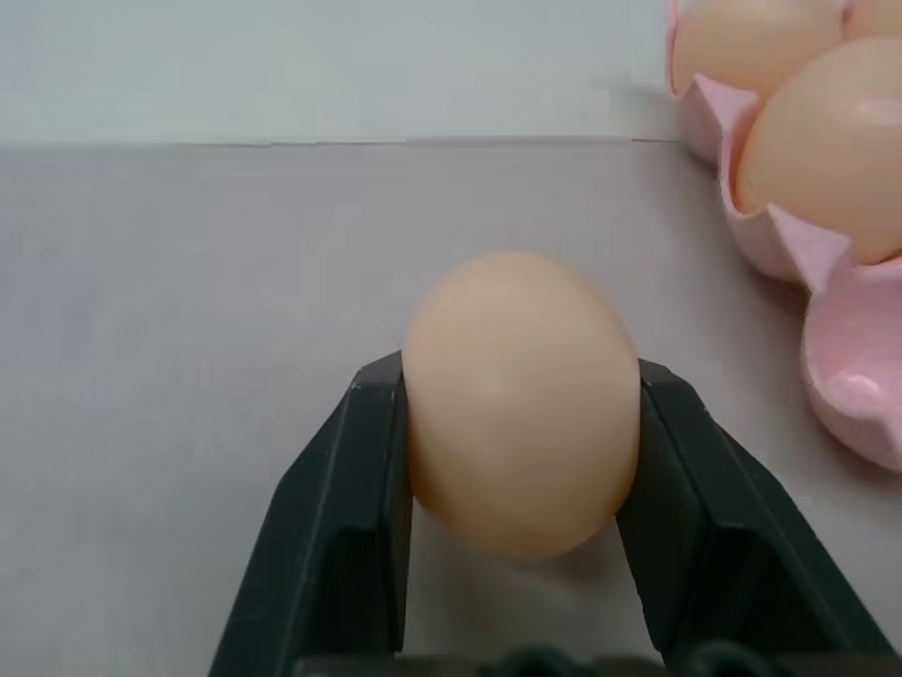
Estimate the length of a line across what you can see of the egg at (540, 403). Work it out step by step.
True size ≈ 3.2 cm
Edges: (408, 413), (639, 397)
Size in pixels = √((639 - 408)² + (413 - 397)²) = 232 px
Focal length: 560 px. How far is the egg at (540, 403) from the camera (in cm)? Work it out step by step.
Depth = focal length × true size / size in pixels = 560 × 3.2 / 232 = 7.7 cm
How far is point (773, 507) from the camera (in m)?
0.065
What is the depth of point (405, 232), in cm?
13.9
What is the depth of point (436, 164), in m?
0.154
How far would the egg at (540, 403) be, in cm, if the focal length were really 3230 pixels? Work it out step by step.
Depth = focal length × true size / size in pixels = 3230 × 3.2 / 232 = 44.6 cm
